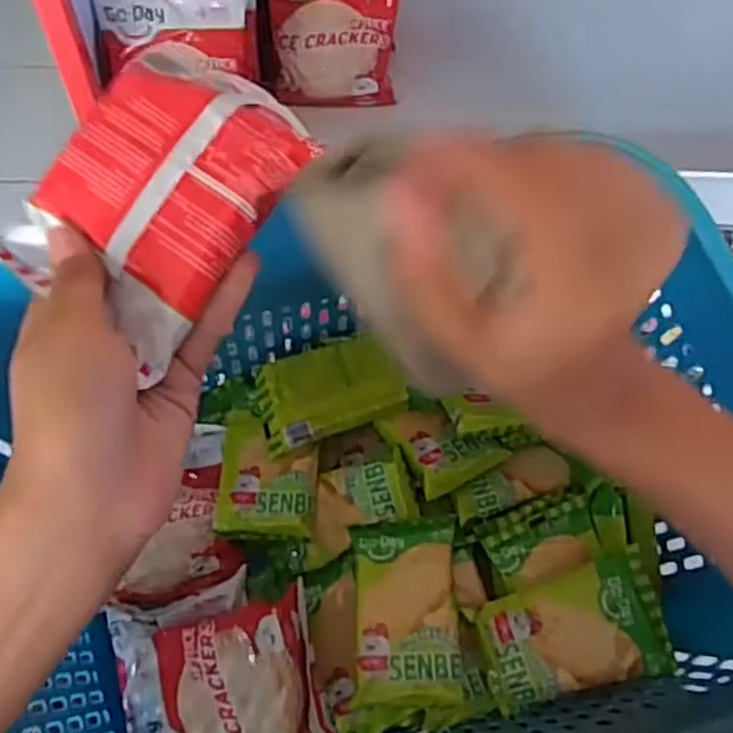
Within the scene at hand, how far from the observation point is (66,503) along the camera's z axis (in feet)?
0.772

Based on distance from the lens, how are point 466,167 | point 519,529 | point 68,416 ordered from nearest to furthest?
point 466,167, point 68,416, point 519,529

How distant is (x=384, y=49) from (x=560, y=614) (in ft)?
1.259

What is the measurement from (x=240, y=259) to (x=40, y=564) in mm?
123

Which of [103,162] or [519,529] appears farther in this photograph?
[519,529]

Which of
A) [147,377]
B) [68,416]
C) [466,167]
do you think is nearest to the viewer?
[466,167]

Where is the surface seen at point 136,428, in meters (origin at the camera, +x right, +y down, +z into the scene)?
(-0.079, 0.021, 0.265)

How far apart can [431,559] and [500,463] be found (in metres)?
0.080

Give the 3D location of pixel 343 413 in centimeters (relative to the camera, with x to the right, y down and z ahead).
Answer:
(-1.4, 2.8, 45.5)

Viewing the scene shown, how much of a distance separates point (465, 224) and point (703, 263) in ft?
0.708

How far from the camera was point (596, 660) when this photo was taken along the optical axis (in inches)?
15.40

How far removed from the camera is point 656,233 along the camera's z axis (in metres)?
0.230

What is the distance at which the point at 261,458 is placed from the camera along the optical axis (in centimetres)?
47.1

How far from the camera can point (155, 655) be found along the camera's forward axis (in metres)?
0.406

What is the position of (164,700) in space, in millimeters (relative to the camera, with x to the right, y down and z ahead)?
(-104, 172, 398)

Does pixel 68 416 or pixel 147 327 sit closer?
pixel 68 416

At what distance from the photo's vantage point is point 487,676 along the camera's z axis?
16.48 inches

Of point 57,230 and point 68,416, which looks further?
point 57,230

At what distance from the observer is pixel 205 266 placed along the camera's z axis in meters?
0.277

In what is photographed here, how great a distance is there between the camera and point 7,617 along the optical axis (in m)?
0.234

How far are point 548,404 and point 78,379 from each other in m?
0.154

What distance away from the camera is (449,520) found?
43.2cm

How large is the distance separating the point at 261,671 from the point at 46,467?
0.662ft
